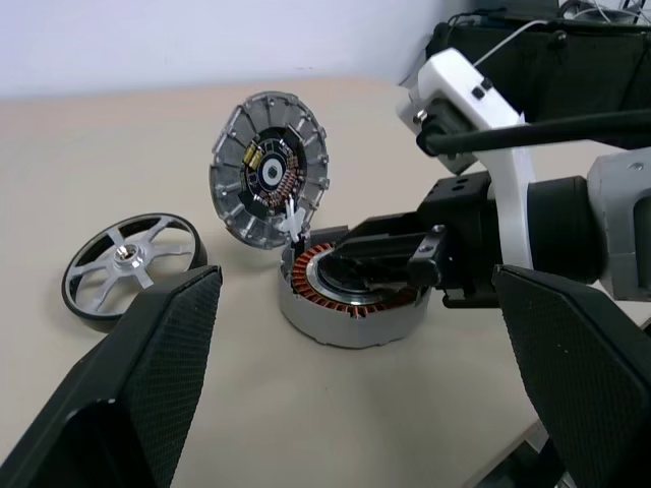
Prompt: Say which is more distant from the camera: the housing at (351, 306) or the point at (438, 202). Tell me briefly.
Response: The housing at (351, 306) is further away.

Prompt: Where along the depth axis is the point at (579, 249), counting from the camera? Tell me briefly.
Response: Depth: 15.0 cm.

Prompt: Find the distance between the point at (43, 286) and the camera. Tell me briefly.
Response: Estimated at 26.2 cm.

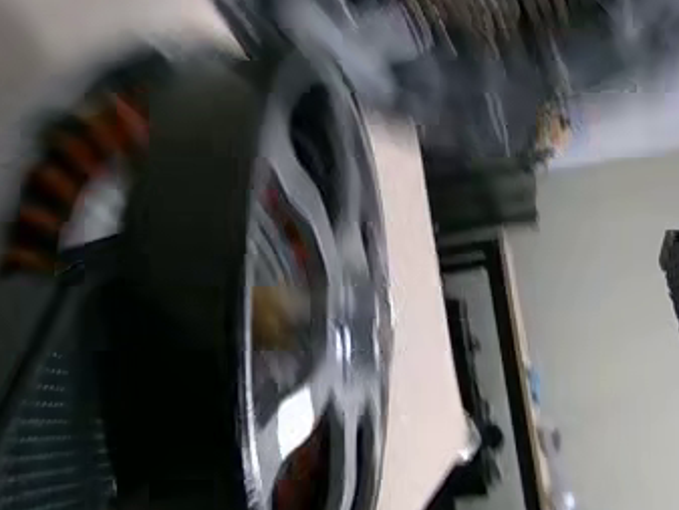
Prompt: Say which is more distant from the camera: the copper-wound motor housing at (71, 176) or the point at (111, 283). Tell me briefly.
Response: The copper-wound motor housing at (71, 176) is further away.

Prompt: Where along the depth axis is the point at (216, 200), counting from the camera? Tell me briefly.
Response: Depth: 8.6 cm.

Prompt: Find the distance between the point at (613, 15) and the camera. Tell me briefly.
Response: Estimated at 13.3 cm.

